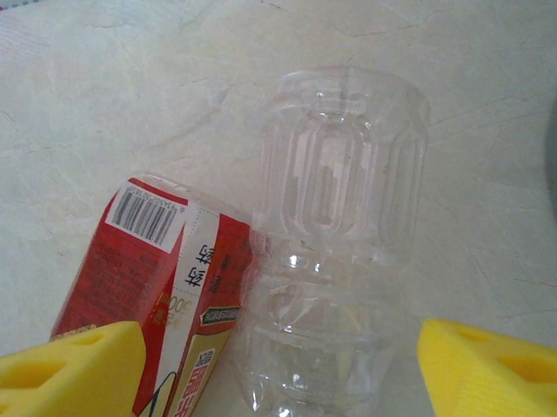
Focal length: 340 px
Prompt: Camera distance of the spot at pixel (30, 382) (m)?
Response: 0.070 meters

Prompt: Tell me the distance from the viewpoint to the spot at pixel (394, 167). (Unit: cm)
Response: 17.6 centimeters

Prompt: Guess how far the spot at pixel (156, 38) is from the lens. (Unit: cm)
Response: 24.6 centimeters

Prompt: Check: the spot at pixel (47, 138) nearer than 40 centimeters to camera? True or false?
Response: true

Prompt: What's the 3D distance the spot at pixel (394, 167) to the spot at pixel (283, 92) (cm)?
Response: 8.0 centimeters

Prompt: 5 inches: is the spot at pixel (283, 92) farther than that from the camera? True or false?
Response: true

